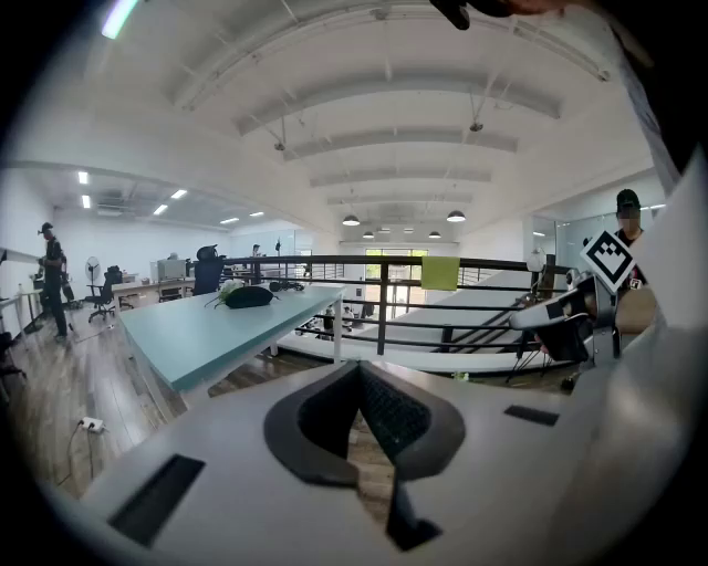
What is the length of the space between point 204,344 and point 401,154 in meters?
4.921

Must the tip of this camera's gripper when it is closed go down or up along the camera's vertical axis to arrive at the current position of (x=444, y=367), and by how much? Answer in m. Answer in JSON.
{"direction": "down", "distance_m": 0.665}

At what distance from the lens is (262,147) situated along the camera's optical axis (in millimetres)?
2829

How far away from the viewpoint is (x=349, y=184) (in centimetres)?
489.2

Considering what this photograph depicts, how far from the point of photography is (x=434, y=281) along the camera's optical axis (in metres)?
1.250

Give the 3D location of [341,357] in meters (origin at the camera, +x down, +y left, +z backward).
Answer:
(0.682, 0.121, -1.422)

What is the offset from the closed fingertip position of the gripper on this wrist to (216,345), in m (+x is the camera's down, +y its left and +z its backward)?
(0.106, 0.356, -0.223)

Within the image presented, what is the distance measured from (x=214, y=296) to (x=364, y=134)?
4.124 m

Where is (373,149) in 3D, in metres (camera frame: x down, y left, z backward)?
(-3.248, -0.455, -3.434)

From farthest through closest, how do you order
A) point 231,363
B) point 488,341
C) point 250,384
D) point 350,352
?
1. point 488,341
2. point 350,352
3. point 250,384
4. point 231,363

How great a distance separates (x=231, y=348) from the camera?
0.333 metres

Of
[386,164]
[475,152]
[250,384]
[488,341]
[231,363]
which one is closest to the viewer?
[231,363]

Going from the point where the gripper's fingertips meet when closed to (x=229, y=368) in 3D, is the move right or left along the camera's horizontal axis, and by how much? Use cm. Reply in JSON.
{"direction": "left", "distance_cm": 31.3}

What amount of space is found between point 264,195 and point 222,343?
160.22 inches

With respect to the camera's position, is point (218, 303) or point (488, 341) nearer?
point (218, 303)

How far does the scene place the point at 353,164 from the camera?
405.7 cm

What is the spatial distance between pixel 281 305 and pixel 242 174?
3.519 metres

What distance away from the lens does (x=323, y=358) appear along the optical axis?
1.459 m

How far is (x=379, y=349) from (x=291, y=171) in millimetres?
4984

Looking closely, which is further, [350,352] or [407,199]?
[407,199]

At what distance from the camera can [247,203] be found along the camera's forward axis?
2.917 meters

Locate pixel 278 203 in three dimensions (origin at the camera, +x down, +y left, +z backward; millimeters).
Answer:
(-1992, 1942, -3790)

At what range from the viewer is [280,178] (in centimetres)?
368.8

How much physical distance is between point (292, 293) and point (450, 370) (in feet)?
4.508

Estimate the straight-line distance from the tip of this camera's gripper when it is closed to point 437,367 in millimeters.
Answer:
1466

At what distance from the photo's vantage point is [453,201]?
5.050m

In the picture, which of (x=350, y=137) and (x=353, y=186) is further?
(x=353, y=186)
